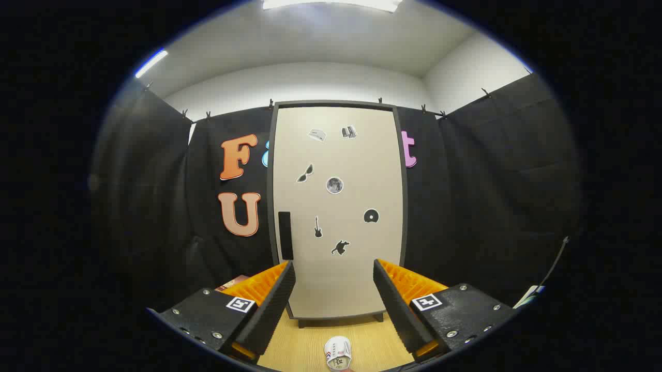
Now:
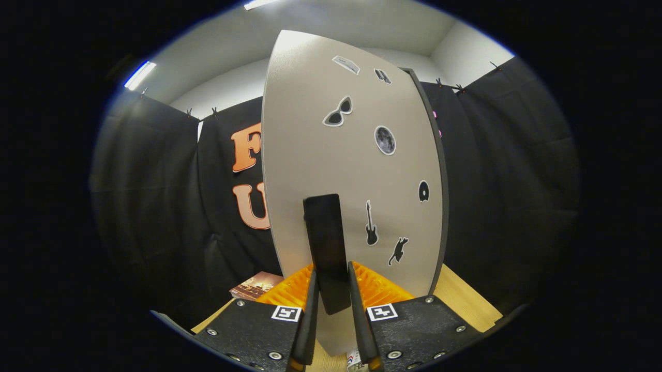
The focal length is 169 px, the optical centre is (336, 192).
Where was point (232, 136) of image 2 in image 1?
[223, 144]
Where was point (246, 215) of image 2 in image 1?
[229, 221]
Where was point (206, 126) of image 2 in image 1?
[197, 129]
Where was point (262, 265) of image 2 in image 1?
[241, 269]
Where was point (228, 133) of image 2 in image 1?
[219, 140]
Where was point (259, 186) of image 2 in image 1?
[244, 196]
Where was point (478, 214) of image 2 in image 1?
[438, 231]
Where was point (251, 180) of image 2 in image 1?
[237, 189]
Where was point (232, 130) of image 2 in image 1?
[223, 138]
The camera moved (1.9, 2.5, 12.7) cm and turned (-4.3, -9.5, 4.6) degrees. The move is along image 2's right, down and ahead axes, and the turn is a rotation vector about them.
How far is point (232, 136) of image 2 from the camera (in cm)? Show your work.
In image 1: (223, 144)
Lens distortion: too large to triangulate
Depth ≈ 85.0 cm
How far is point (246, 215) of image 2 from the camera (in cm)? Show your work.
In image 1: (229, 221)
Lens distortion: too large to triangulate
Depth ≈ 85.6 cm
